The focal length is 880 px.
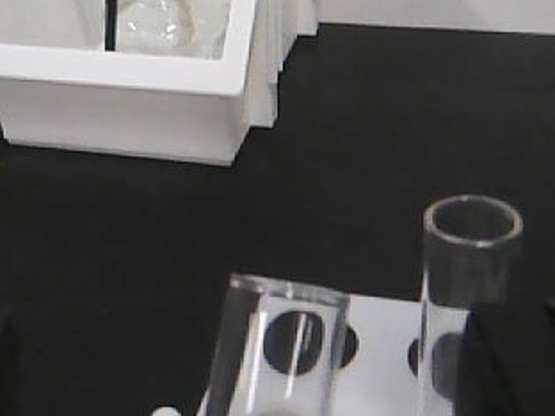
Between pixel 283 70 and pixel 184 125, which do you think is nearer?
pixel 184 125

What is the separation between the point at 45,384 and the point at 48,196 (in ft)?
0.430

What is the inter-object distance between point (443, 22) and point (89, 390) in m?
0.390

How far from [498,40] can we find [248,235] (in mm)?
278

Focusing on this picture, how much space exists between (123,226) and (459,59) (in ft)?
0.864

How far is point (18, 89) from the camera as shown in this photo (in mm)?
445

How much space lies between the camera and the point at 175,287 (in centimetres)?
36.8

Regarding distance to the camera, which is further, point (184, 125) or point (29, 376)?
point (184, 125)

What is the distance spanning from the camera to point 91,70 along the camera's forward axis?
0.416 metres

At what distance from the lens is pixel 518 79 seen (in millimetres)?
536

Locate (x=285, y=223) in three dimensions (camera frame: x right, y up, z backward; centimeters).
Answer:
(0.4, -0.7, -40.6)

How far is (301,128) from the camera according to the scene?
48.4 cm

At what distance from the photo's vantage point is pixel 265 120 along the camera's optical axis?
0.475 metres

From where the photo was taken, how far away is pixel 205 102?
42.5 centimetres

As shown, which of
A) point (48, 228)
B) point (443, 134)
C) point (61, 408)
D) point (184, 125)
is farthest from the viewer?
point (443, 134)

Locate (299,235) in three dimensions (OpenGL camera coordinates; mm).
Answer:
(10, -12, -398)

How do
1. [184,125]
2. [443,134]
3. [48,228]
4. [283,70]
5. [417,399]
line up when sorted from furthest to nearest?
[283,70] > [443,134] > [184,125] > [48,228] > [417,399]

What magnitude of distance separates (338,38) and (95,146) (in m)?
0.210

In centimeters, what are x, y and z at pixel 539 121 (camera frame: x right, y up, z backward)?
(14.3, 4.8, -48.8)

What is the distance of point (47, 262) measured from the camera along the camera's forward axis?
0.384 metres

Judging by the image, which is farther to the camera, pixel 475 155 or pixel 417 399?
pixel 475 155

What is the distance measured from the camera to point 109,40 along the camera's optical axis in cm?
46.5

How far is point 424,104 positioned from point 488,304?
41.1 cm
